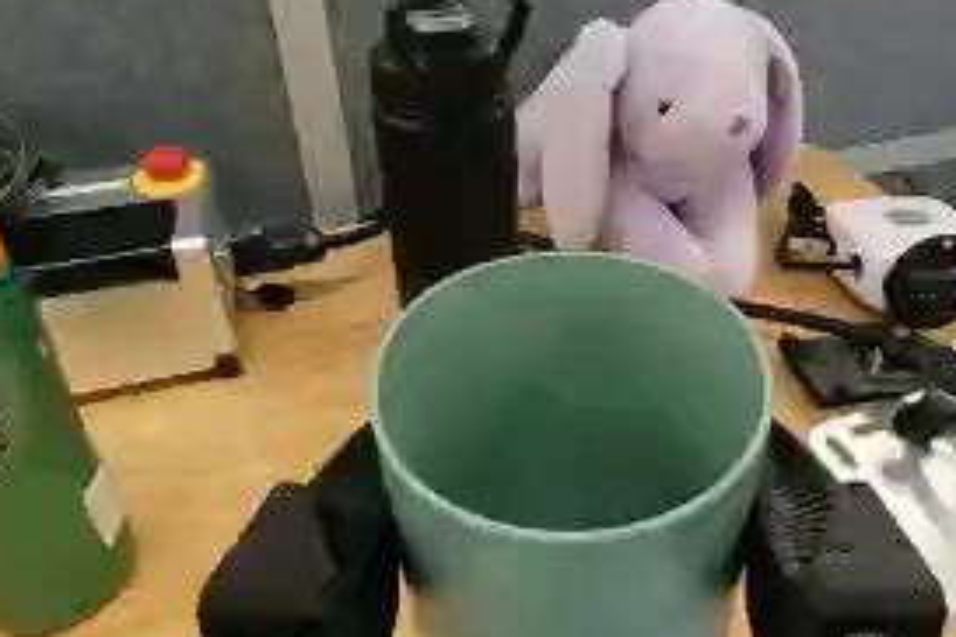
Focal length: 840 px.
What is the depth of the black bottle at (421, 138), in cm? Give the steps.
Actual span: about 6.8 cm
Edges: (372, 136), (512, 143)
Span in the image = sqrt((512 - 372)^2 + (143 - 136)^2) = 140 px
Depth = focal length * actual span / span in the image = 840 * 6.8 / 140 = 40.8 cm
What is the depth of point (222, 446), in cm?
50.2
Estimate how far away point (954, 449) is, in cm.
48.3
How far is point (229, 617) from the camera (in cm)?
12.2
